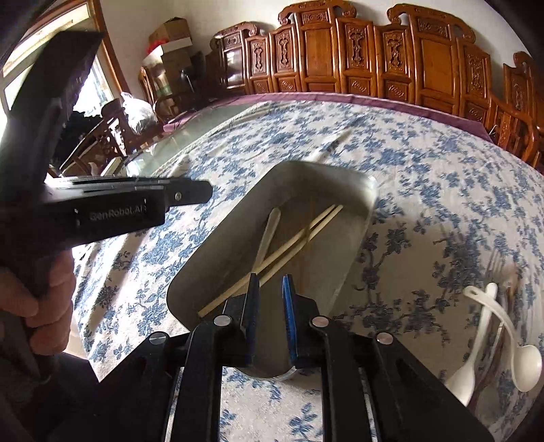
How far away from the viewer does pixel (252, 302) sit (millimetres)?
93 mm

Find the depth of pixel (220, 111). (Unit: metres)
0.710 m

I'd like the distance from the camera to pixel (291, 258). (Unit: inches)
8.4 in

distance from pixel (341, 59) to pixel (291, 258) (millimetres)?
1262 mm

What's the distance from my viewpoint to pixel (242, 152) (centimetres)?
40.3 cm

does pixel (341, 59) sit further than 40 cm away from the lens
yes

